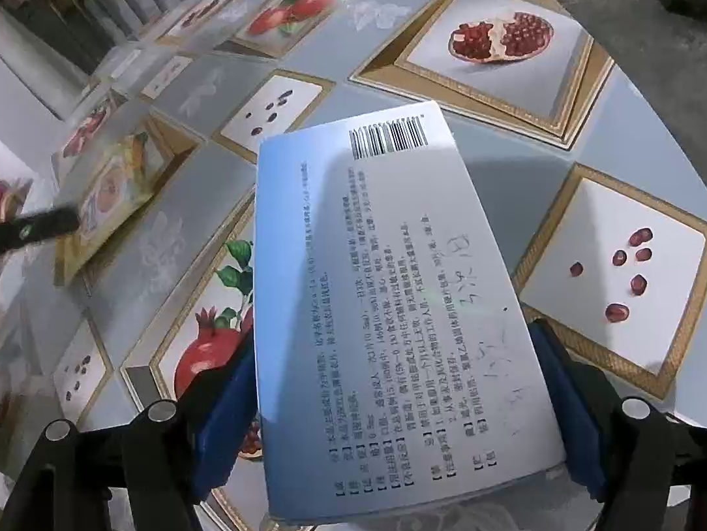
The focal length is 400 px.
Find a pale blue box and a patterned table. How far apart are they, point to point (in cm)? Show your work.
Pale blue box: pixel (392, 306), depth: about 10.2 cm
Patterned table: pixel (530, 161), depth: about 15.6 cm
Offset across the image: about 7.3 cm
Depth offset = 15.6 - 10.2 = 5.4 cm
Distance = sqrt(offset across the image^2 + depth offset^2) = sqrt(7.3^2 + 5.4^2) = 9.1 cm
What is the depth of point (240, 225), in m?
0.192
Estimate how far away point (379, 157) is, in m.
0.135
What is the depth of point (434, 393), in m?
0.087
